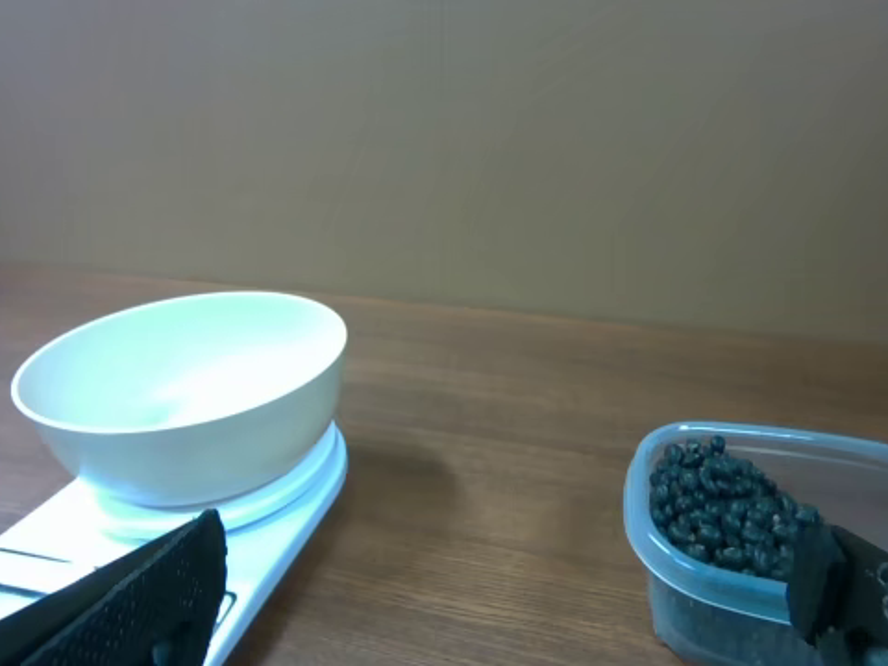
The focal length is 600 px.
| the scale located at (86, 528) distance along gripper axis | 17.1 centimeters. |
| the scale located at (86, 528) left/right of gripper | Left. |
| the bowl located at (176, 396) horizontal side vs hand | Left. |
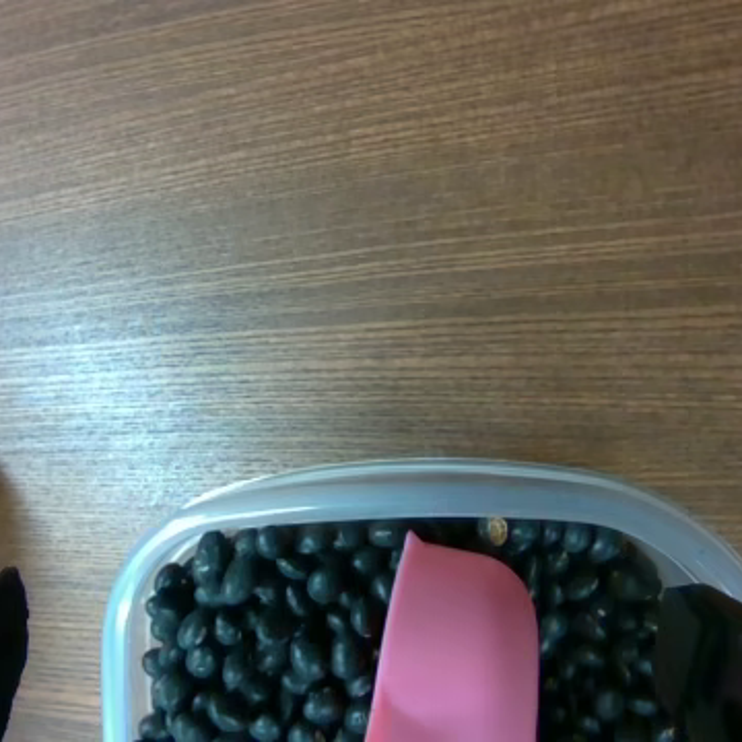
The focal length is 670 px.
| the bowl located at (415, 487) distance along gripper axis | 5.8 centimeters. |
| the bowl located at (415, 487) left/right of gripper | Right. |
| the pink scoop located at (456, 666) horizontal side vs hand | Right. |
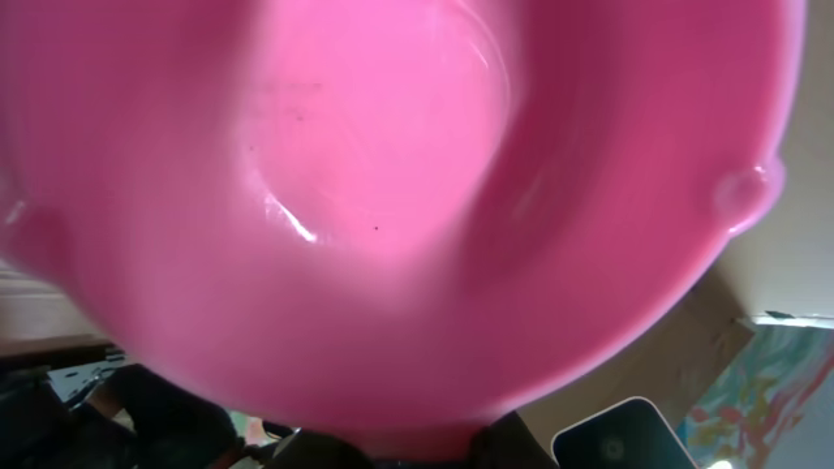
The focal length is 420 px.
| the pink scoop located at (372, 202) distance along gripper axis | 1.2 centimeters. |
